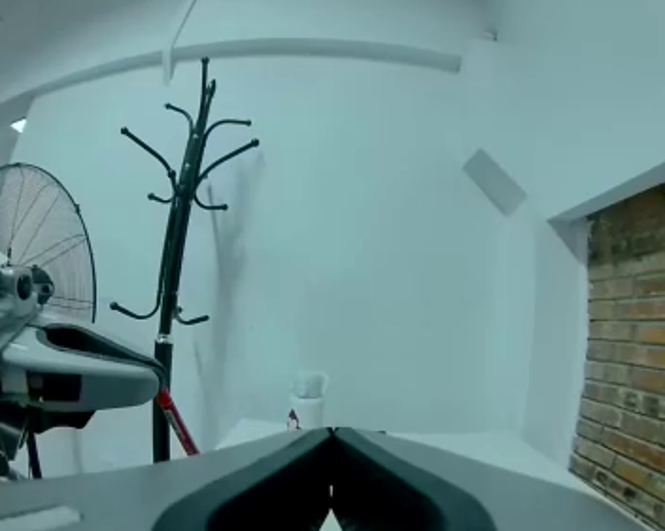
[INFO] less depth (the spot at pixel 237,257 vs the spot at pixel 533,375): spot at pixel 533,375
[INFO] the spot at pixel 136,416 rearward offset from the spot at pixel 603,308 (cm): 15.2
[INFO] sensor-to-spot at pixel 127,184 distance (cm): 89.1
